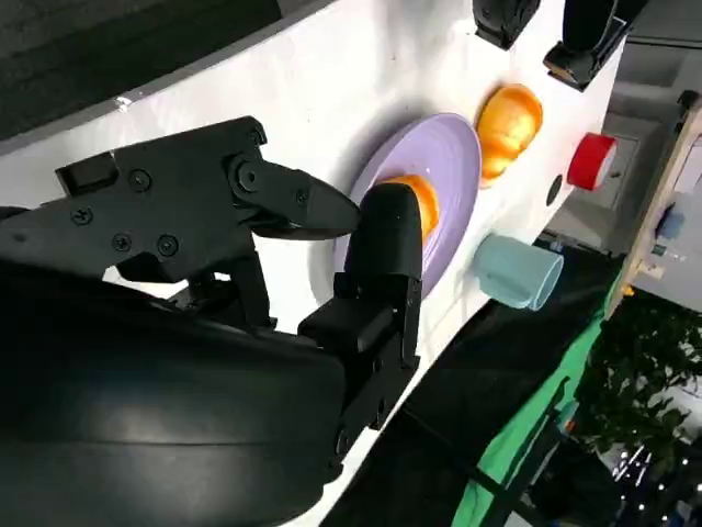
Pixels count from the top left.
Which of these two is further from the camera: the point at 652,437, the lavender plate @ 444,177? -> The point at 652,437 is the farther one.
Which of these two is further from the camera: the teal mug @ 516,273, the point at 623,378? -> The point at 623,378 is the farther one.
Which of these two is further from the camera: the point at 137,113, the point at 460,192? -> The point at 460,192 is the farther one.
